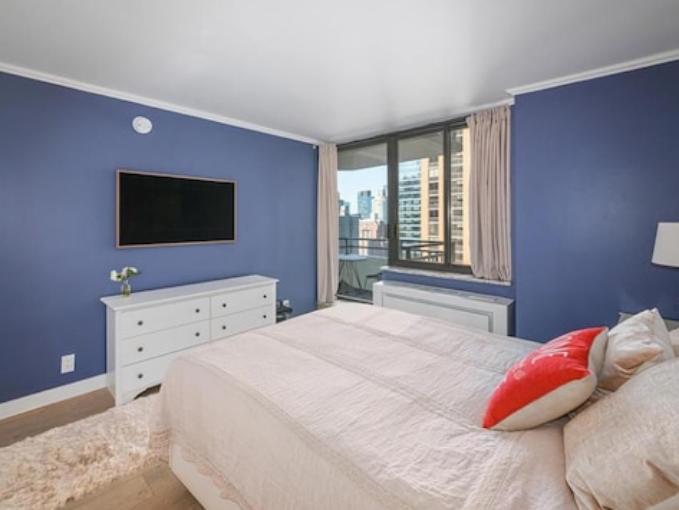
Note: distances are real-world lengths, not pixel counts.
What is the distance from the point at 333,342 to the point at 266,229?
2.47 m

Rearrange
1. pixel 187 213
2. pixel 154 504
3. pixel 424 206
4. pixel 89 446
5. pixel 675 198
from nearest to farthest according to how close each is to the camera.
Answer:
1. pixel 154 504
2. pixel 89 446
3. pixel 675 198
4. pixel 187 213
5. pixel 424 206

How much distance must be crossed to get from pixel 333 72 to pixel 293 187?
2037 mm

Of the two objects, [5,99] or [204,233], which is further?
[204,233]

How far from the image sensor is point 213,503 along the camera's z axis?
5.06 ft

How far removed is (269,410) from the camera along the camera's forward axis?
129 cm

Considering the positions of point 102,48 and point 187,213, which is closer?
point 102,48

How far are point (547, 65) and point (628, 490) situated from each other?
2.65 m

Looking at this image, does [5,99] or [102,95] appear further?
[102,95]

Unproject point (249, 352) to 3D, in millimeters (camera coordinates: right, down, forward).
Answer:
(-486, 506, 1785)

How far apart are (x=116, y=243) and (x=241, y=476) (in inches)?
94.7

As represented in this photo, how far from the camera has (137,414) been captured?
7.96 ft

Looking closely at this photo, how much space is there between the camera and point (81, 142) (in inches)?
101

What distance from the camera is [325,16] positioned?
5.84 ft

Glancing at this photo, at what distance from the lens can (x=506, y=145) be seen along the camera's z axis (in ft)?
10.6

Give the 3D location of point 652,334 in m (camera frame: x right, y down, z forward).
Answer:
(1.16, 0.29, 1.36)

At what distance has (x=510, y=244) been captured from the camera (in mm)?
3311

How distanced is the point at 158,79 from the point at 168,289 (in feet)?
6.03

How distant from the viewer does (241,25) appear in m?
1.83

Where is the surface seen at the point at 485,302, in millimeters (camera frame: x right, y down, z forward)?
(1343, 423, 3264)

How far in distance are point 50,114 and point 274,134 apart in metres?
2.22

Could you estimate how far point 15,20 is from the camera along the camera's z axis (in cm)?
171

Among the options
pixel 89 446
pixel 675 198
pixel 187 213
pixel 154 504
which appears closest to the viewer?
pixel 154 504
